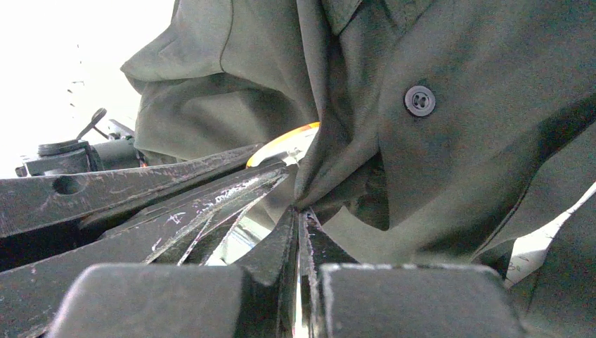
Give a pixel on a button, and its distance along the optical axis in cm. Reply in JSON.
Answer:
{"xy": [419, 101], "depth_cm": 12.0}

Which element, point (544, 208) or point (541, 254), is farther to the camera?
point (541, 254)

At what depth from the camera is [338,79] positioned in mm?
155

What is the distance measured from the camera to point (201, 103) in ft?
0.95

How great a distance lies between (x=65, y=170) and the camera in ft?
1.25

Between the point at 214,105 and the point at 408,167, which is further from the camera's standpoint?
the point at 214,105

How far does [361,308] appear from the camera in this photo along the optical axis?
0.03 m

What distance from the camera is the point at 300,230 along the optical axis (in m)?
0.11

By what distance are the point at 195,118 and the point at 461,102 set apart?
23.9 centimetres

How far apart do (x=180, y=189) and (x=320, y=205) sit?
0.190ft

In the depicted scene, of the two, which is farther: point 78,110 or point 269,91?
point 78,110

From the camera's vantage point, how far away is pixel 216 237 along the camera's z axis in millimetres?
152

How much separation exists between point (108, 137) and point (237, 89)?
361 millimetres

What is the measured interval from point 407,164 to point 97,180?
11.8 cm

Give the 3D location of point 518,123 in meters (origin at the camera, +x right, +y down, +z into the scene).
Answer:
(0.086, -0.019, 0.118)

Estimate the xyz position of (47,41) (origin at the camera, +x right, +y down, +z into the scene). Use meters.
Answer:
(-0.489, -0.252, 0.580)

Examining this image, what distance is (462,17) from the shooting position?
118mm

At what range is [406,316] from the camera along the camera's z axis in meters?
0.03
